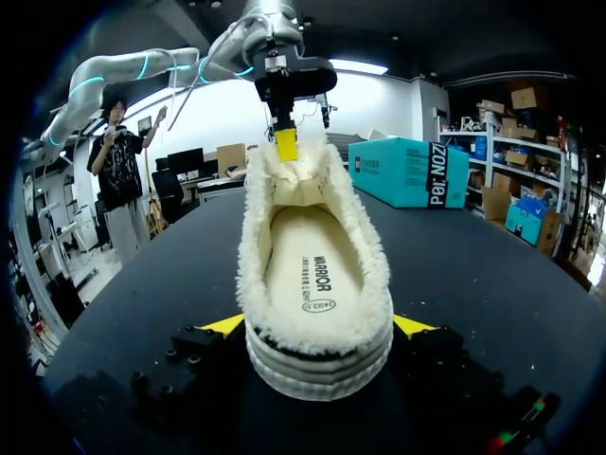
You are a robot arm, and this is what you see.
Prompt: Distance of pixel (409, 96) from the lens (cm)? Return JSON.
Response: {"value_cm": 286.9}

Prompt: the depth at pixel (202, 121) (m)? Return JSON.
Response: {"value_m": 2.466}

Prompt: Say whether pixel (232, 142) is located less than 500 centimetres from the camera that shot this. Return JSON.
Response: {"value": true}

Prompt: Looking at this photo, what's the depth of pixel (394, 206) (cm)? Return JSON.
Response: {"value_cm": 38.5}

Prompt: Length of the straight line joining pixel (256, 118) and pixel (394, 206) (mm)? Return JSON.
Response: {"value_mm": 3151}

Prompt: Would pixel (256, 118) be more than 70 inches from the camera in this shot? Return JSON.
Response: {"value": true}

